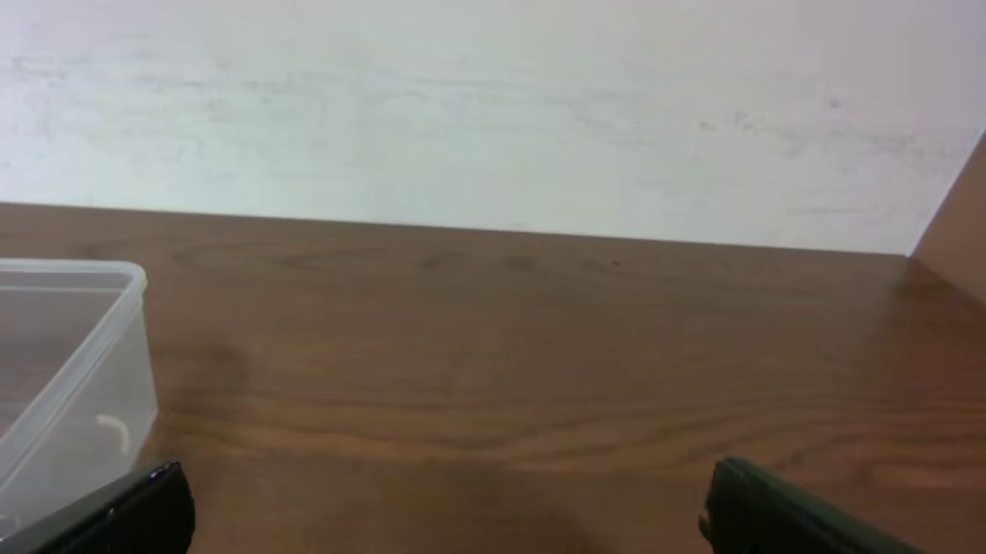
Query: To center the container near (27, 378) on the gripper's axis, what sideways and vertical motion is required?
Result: Left 26.9 cm, down 12.1 cm.
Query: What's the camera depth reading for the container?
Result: Roughly 35.5 cm.
